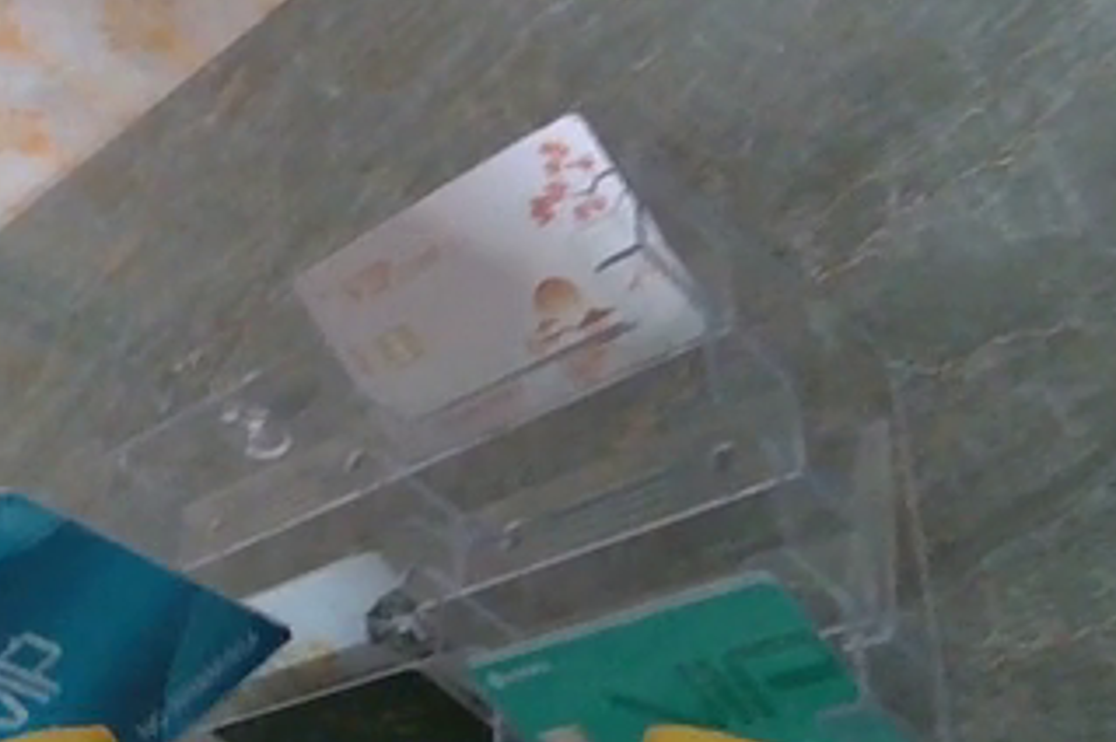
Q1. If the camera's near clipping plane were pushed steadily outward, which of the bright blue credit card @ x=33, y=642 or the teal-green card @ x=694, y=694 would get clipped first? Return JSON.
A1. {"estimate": "the bright blue credit card"}

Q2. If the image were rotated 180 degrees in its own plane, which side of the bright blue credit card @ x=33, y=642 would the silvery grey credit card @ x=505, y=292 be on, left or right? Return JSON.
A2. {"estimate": "left"}

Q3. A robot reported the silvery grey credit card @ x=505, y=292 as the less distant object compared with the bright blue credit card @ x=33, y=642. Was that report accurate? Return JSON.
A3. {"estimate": "no"}

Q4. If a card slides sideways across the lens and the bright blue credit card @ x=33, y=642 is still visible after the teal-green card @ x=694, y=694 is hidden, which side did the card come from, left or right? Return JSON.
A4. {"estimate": "right"}

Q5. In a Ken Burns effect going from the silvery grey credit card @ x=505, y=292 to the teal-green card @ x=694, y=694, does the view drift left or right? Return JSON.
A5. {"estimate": "right"}

